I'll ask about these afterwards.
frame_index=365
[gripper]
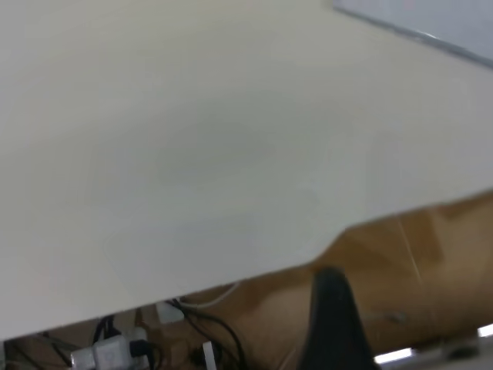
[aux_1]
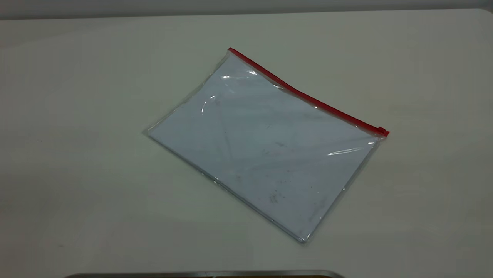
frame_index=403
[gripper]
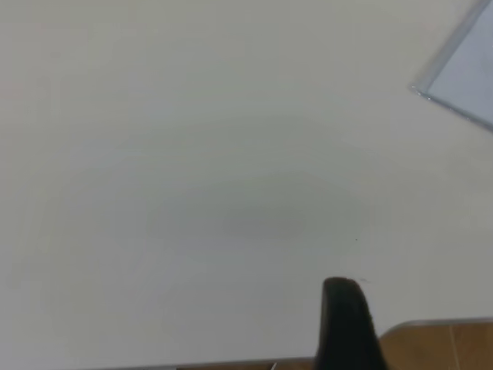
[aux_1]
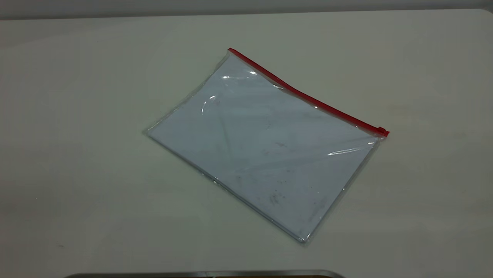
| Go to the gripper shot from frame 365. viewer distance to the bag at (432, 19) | 48.1 centimeters |
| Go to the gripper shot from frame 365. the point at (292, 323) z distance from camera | 118.9 centimeters |
